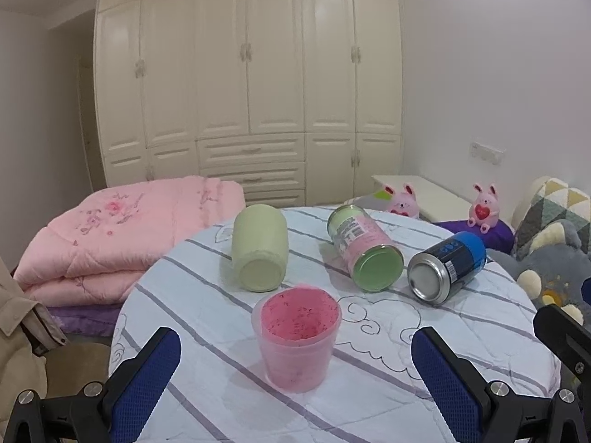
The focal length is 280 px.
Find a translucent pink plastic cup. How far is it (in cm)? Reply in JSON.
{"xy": [296, 323], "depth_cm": 24.2}
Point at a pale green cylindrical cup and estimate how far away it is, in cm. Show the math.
Pixel: (261, 227)
Opposite edges: (232, 248), (288, 248)
Span in pixels = 288 - 232 = 56 px
Real span ≈ 6.9 cm
Distance from the camera = focal length · real span / span in pixels = 280 · 6.9 / 56 = 34.5 cm
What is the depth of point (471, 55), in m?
1.020
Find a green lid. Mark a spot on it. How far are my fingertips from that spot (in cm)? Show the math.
Where the fingertips would meet: pixel (294, 322), depth ≈ 13.1 cm
Green lid: pixel (379, 266), depth ≈ 31.3 cm
Ahead = object depth - fingertip depth = 31.3 - 13.1 = 18.2 cm
Right of the fingertips ≈ 9.9 cm
Down from the fingertips ≈ -1.5 cm
Distance = √(ahead² + right² + down²) = √(18.2² + 9.9² + (-1.5)²) = 20.8 cm
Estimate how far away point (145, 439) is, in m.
0.156
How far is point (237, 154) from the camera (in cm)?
192.6
